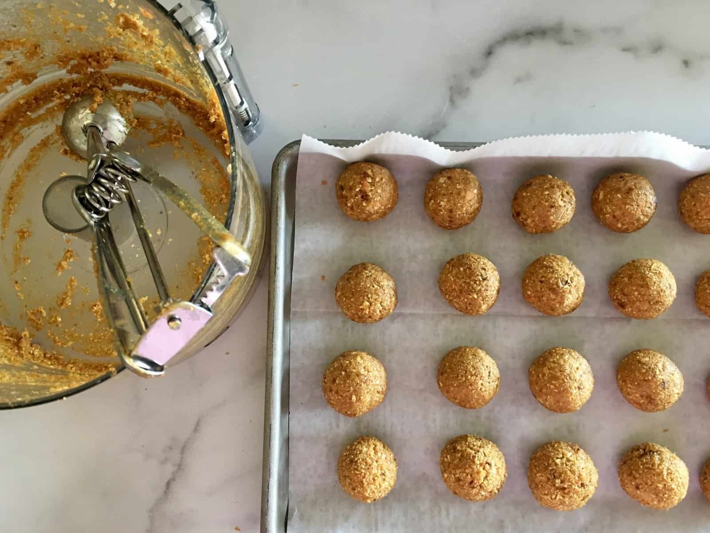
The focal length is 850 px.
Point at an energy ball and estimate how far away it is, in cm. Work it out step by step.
Location: (562, 475)
Endpoints: (534, 452), (589, 499)
Apparent span = √((589 - 534)² + (499 - 452)²) = 72 px
Physical span ≈ 3.9 cm
Distance = focal length · physical span / apparent span = 850 · 3.9 / 72 = 46.0 cm
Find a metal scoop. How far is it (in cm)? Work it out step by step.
Location: (113, 276)
Endpoints: (76, 101), (181, 348)
Apparent span = √((181 - 76)² + (348 - 101)²) = 268 px
Physical span ≈ 12.3 cm
Distance = focal length · physical span / apparent span = 850 · 12.3 / 268 = 39.0 cm
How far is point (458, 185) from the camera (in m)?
0.467
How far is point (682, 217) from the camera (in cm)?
48.3
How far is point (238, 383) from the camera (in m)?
0.493
